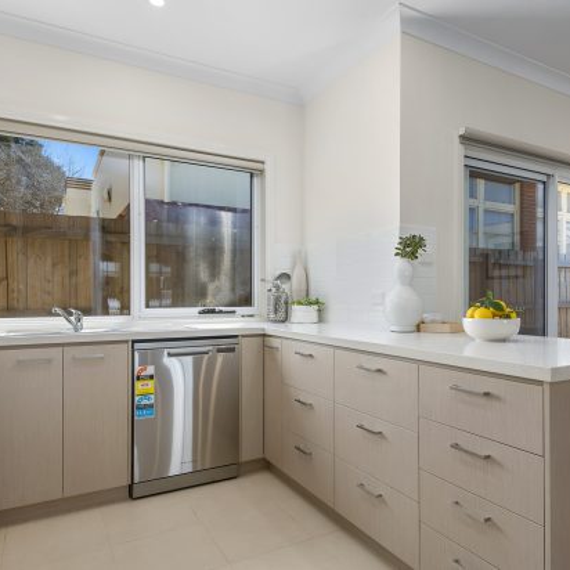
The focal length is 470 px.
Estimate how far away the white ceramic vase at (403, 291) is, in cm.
246.1
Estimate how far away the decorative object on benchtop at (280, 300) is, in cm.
332.4
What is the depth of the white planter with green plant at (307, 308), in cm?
323.1
